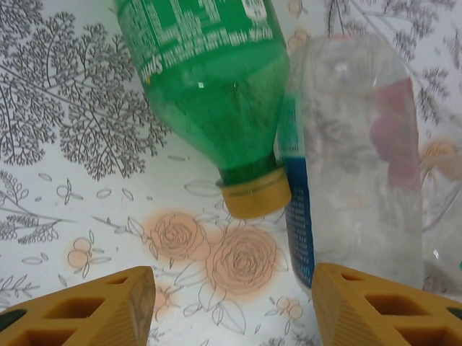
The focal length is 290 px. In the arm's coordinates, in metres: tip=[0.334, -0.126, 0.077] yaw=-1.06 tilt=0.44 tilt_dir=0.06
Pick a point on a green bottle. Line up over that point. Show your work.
Green bottle: pixel (216, 109)
Where the gripper would land: (209, 229)
Gap right in the image ≈ -0.003 m
Gap up in the image ≈ 0.058 m
Image right, in the arm's axes = (cos(yaw), sin(yaw)) = (cos(-1.06), sin(-1.06)) = (0.489, -0.872)
Image up, in the arm's axes = (-sin(yaw), cos(yaw)) = (0.872, 0.489)
Move = gap right × image right + gap up × image up = -0.003 × (0.489, -0.872) + 0.058 × (0.872, 0.489) = (0.049, 0.031) m
Target = tip + move = (0.334, -0.126) + (0.049, 0.031) = (0.383, -0.095) m
Distance to move = √(0.049² + 0.031²) = 0.058 m
Lined up before moving (within 0.02 m)? 0.058 ≥ 0.02, so no
